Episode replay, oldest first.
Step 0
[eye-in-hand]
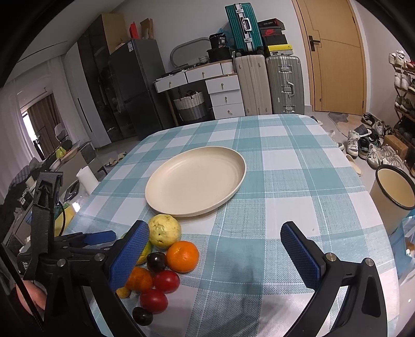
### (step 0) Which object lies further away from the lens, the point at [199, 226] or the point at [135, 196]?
point at [135, 196]

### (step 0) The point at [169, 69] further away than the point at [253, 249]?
yep

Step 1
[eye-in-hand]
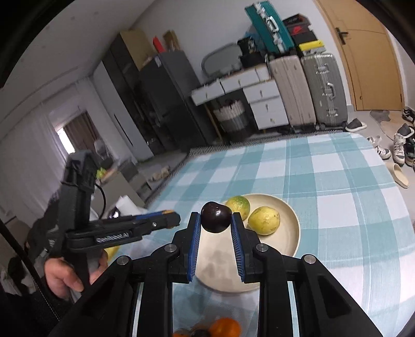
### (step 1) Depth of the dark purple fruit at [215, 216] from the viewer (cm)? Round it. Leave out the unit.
12

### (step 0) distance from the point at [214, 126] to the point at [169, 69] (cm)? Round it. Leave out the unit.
199

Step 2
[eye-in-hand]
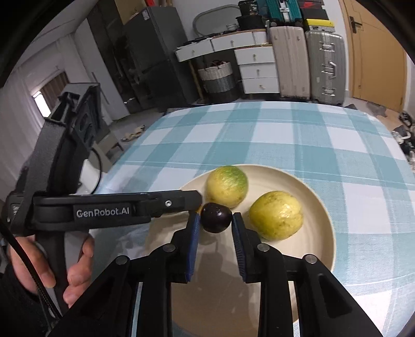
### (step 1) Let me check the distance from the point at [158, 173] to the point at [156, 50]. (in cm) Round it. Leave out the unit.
200

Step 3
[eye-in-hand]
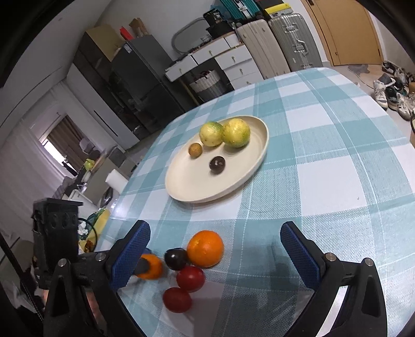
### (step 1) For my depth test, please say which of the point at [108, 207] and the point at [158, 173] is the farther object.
point at [158, 173]

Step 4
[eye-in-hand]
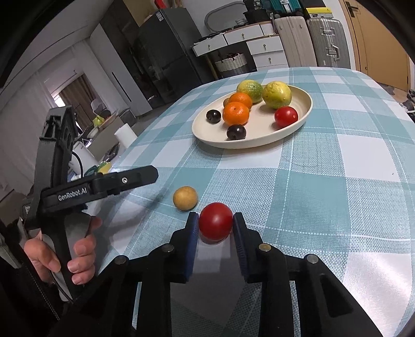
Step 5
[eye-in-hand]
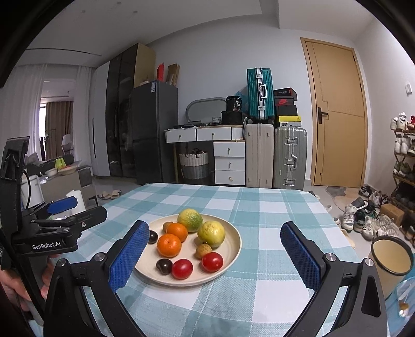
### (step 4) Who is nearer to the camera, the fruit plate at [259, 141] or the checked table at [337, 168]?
checked table

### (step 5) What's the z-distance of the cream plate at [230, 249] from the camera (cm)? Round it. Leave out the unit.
26

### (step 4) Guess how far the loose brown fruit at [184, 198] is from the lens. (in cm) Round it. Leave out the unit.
16

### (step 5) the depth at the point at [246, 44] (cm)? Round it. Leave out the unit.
166

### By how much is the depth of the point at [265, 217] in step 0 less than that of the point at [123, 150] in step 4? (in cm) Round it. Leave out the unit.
55

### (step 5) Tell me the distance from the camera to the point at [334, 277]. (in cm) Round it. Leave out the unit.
5

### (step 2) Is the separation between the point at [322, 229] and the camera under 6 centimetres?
nope

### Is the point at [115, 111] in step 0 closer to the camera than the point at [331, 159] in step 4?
nope

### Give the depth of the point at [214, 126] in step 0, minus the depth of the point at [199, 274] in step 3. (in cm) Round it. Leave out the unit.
41

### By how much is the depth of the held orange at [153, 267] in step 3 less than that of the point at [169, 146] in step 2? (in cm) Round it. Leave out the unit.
18

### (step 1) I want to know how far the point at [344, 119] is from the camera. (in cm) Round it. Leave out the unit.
107

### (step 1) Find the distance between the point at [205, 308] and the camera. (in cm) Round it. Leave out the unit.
19

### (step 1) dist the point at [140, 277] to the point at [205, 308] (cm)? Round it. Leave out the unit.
20

